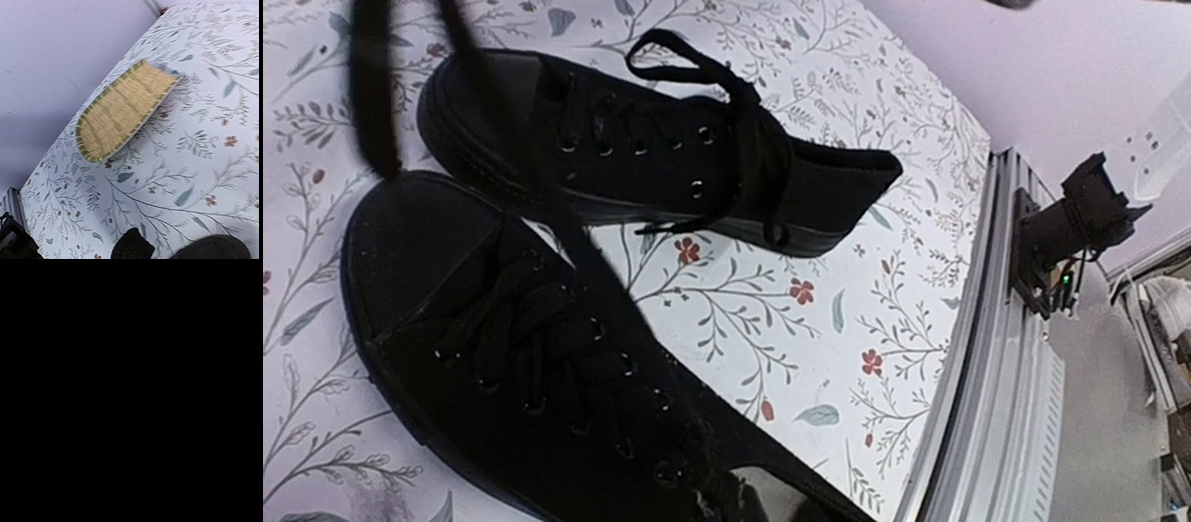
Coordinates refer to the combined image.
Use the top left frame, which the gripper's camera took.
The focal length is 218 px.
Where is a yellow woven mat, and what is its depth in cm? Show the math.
Position in the image: (123, 109)
Endpoints: (81, 152), (159, 69)
Size in pixels = √((159 − 81)² + (152 − 69)²) = 114 px
True size ≈ 20.8 cm
Depth = focal length × true size ÷ size in pixels = 218 × 20.8 ÷ 114 = 39.8 cm
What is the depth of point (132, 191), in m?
0.316
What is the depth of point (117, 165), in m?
0.362
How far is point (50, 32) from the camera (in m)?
0.492
